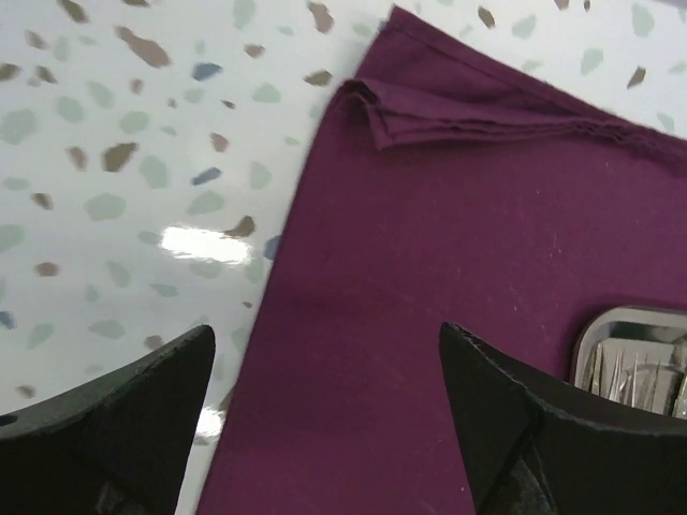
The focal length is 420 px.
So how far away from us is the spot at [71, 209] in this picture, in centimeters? It's about 21.4 cm away.
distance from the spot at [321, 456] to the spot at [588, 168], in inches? Estimated: 9.3 in.
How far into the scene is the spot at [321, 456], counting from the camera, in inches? Roughly 9.1 in.
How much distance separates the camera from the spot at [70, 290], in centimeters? The camera is 21.3 cm from the spot at [70, 290].
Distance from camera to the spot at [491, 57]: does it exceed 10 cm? yes
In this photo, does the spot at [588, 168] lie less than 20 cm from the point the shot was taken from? no
